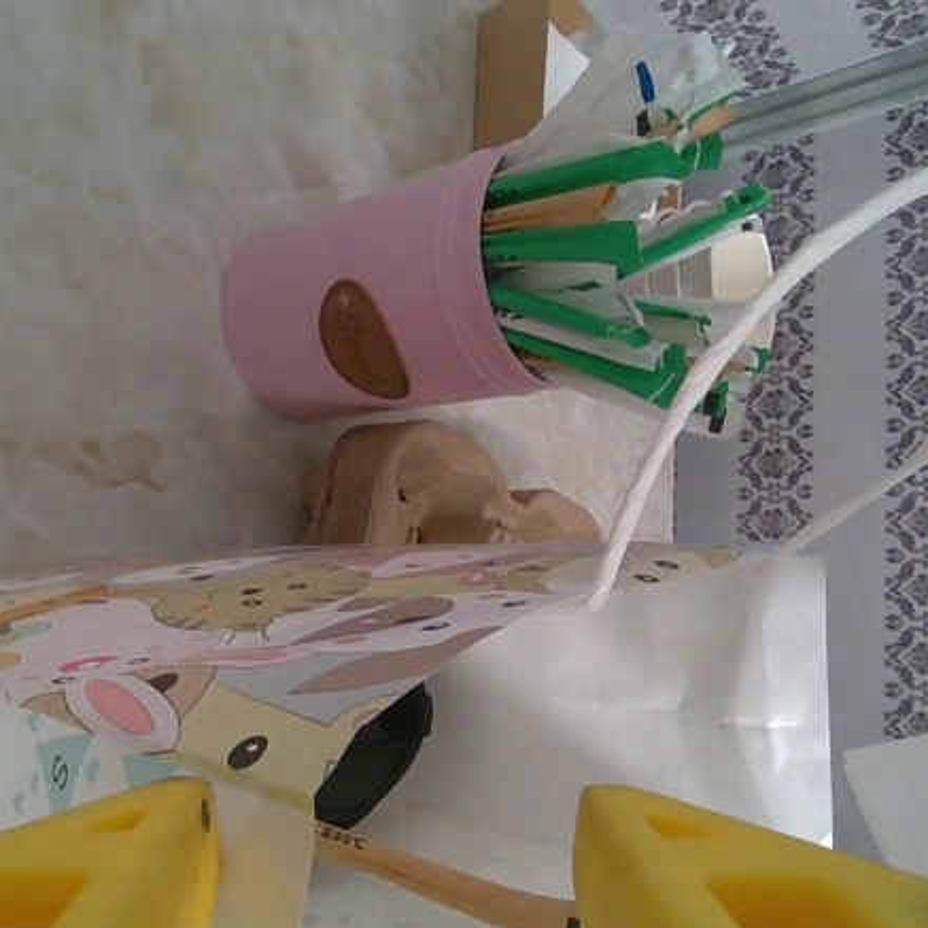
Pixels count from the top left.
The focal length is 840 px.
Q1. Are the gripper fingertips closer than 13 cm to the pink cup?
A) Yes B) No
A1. B) No

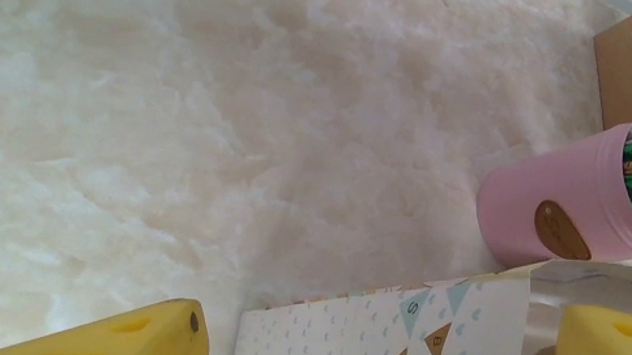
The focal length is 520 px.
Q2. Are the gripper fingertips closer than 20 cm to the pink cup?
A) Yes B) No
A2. B) No

